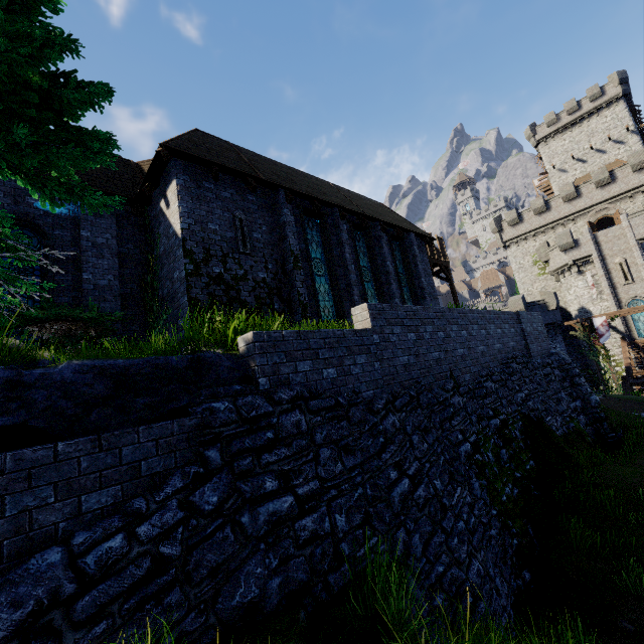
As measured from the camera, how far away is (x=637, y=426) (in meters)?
15.0

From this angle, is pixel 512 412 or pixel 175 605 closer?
pixel 175 605

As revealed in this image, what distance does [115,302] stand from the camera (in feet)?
34.7

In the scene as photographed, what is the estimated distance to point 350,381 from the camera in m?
6.27

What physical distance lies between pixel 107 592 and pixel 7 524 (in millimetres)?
1090

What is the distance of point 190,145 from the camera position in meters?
10.7

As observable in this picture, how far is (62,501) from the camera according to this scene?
3197 mm

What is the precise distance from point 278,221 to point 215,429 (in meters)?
9.74

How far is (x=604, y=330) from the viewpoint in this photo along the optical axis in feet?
82.4

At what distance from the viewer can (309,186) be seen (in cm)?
1459

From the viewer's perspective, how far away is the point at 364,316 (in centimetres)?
729

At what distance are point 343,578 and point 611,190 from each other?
46661 mm

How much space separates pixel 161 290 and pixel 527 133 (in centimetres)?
6031

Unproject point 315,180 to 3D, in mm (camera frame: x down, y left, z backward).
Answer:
(-7231, 335, -16469)

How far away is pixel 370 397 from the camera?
21.4 feet

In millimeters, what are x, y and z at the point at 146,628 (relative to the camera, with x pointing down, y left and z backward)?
(2884, 1653, -3031)

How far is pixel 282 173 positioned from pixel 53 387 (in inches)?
502

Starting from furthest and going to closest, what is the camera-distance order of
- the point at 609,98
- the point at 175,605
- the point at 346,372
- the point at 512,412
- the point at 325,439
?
the point at 609,98 > the point at 512,412 > the point at 346,372 > the point at 325,439 > the point at 175,605

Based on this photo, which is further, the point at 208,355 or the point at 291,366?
the point at 291,366

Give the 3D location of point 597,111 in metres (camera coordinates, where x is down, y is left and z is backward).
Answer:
(-28.79, -37.58, -43.97)

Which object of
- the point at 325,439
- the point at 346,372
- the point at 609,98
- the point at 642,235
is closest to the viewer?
the point at 325,439

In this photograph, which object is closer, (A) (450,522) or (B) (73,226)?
(A) (450,522)

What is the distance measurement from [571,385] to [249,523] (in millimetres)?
16428
